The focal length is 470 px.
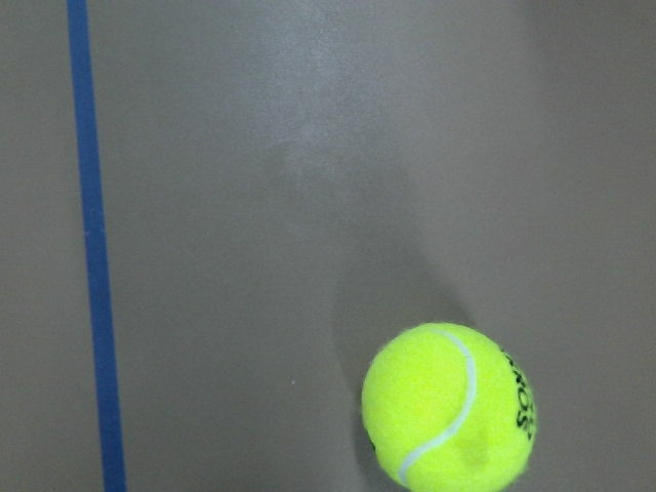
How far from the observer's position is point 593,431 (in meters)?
0.229

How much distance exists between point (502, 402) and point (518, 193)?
0.383 ft

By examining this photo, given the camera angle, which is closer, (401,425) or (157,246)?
(401,425)

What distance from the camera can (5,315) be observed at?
0.218 m

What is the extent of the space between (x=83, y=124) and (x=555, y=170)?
240mm

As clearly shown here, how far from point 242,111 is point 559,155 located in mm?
166

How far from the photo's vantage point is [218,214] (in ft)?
0.759

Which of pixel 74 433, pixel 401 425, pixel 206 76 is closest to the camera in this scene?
pixel 401 425

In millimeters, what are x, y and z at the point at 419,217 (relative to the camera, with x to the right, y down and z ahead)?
(46, -13, 238)

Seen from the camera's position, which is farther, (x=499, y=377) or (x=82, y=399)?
(x=82, y=399)

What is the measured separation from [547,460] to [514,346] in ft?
0.182

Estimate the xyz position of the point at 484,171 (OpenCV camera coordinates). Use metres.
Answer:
(0.080, -0.037, 0.243)

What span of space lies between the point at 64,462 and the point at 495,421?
187mm

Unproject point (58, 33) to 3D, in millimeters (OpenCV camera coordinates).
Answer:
(-136, -107, 238)

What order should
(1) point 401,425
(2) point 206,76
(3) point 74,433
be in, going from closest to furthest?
(1) point 401,425, (3) point 74,433, (2) point 206,76

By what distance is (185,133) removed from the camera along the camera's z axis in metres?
0.235

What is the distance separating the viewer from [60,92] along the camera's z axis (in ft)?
0.767

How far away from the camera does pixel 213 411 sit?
219mm

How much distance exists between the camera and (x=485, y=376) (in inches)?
6.70

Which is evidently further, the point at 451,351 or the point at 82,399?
the point at 82,399

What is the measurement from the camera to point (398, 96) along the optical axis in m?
0.246

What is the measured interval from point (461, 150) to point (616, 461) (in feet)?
0.560

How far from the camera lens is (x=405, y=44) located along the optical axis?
0.250 meters
